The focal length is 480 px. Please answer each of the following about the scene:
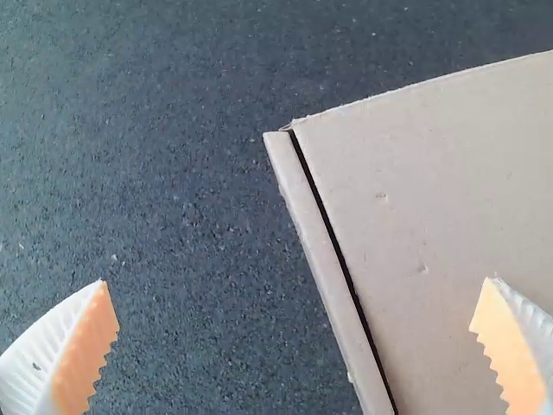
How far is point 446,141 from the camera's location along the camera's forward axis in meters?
0.118

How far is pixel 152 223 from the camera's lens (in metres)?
0.210

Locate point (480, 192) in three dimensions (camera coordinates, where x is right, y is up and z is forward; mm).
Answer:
(47, 6, 116)

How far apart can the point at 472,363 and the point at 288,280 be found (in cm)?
10.6

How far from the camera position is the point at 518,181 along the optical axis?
11.6 cm

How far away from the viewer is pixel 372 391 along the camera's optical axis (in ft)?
0.350

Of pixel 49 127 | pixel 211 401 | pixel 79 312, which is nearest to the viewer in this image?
pixel 79 312

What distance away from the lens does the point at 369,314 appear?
0.110m

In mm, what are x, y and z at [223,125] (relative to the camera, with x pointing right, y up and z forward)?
(-35, 42, 219)

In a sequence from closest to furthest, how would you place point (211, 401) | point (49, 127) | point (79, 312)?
point (79, 312)
point (211, 401)
point (49, 127)

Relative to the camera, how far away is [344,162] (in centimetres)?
11.8

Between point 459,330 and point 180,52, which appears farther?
point 180,52

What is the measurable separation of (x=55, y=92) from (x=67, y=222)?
0.078m

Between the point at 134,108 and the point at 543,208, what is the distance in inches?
7.56

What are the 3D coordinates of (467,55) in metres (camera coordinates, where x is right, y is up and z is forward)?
(0.090, 0.084, 0.224)

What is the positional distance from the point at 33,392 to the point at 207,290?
0.125m

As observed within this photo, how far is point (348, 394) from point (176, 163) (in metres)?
0.130

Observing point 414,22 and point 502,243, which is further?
point 414,22

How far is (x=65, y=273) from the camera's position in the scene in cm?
20.6

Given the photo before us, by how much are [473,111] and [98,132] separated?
0.181m

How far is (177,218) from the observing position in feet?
0.689

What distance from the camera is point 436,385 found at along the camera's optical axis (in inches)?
4.23

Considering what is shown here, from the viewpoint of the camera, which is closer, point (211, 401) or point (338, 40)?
point (211, 401)
